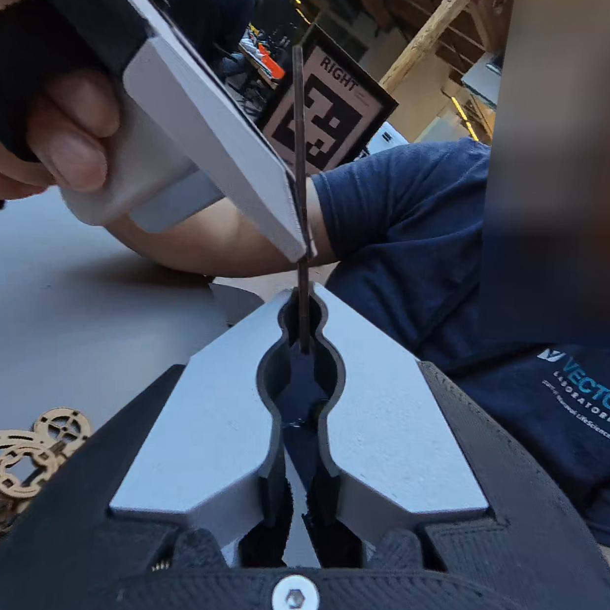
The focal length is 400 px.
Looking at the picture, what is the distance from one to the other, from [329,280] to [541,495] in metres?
0.419

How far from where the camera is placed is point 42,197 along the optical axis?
0.353 m

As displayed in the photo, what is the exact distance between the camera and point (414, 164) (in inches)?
16.50

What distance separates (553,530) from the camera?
0.195 ft

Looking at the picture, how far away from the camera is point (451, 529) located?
0.197ft

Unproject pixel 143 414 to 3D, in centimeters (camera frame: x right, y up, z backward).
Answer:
(-3.4, -2.3, -8.2)

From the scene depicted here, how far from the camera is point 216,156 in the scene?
0.350 feet

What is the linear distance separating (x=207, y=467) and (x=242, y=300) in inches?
24.00

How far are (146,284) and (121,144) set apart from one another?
0.267 m

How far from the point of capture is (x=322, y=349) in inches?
4.03

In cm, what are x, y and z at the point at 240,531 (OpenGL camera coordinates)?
(-1.2, -4.3, -7.3)

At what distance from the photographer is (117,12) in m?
0.096

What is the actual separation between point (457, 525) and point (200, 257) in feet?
1.174

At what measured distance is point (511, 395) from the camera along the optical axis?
34.8 cm

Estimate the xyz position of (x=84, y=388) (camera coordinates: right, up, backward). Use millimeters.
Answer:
(-140, -53, -250)

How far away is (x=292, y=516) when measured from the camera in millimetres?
288

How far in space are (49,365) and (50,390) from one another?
18 millimetres
